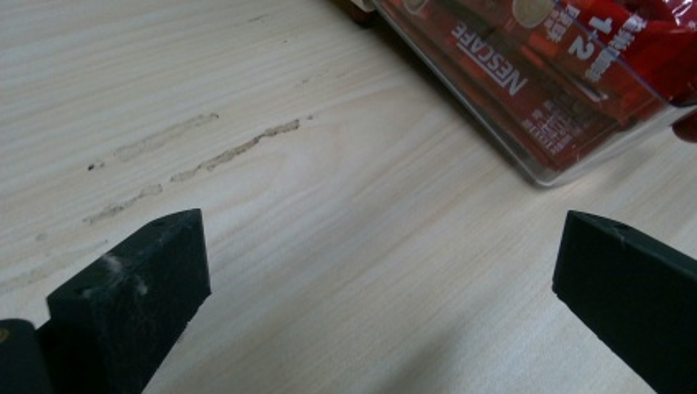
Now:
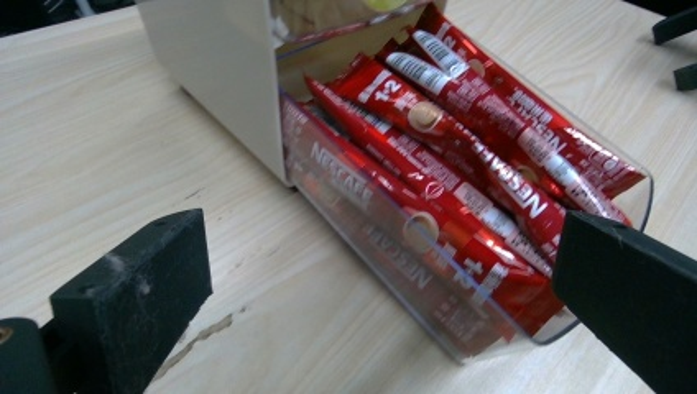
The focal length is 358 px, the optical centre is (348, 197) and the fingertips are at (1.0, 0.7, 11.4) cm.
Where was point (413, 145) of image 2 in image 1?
out of view
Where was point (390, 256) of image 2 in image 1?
[480, 61]
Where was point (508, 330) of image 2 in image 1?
[637, 101]
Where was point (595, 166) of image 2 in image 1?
out of view
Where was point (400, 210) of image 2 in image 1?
out of view
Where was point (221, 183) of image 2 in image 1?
[285, 12]
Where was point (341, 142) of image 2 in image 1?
out of view
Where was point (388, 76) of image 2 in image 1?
out of view
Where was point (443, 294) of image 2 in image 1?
[536, 100]
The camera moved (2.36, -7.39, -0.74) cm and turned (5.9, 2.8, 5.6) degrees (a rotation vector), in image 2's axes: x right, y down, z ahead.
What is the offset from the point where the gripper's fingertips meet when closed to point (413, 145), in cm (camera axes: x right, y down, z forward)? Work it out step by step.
Same point in image 1: out of view, so can't triangulate
Depth: about 17.2 cm
Right of the camera = (x - centre x) * depth / focal length = (413 - 348) * 17.2 / 358 = 3.1 cm
Down from the camera = (y - centre y) * depth / focal length = (145 - 197) * 17.2 / 358 = -2.5 cm
From the fingertips = (right, down, depth) - fingertips = (3.1, -2.5, 17.2) - (1.0, 0.7, 11.4) = (2.1, -3.2, 5.8) cm
Would the fingertips close on that exact spot? no
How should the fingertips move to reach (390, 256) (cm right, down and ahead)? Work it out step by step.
Same point in image 1: (480, 61)
Lens distortion: small
Corrected for the turn = (480, 61) rotated by (-5.9, -2.8, -5.6) degrees = (445, 93)
Parallax in y = 93 - 256 = -163 px
Pixels from centre = 93 - 197 = -104 px
Depth = (focal length * move down - pixels from centre * move ahead) / parallax = (358 * (-7.39) - (-104) * (-0.74)) / (-163) = (-2645.62 - 76.96) / (-163) = -2722.58 / (-163) = 16.7 cm
Right of the camera = (x - centre x) * depth / focal length = (390 - 348) * 16.7 / 358 = 2.0 cm
Down from the camera = (y - centre y) * depth / focal length = (256 - 197) * 16.7 / 358 = 2.8 cm
From the fingertips = (right, down, depth) - fingertips = (2.0, 2.8, 16.7) - (1.0, 0.7, 11.4) = (1.0, 2.1, 5.3) cm
Would the fingertips close on that exact spot? no
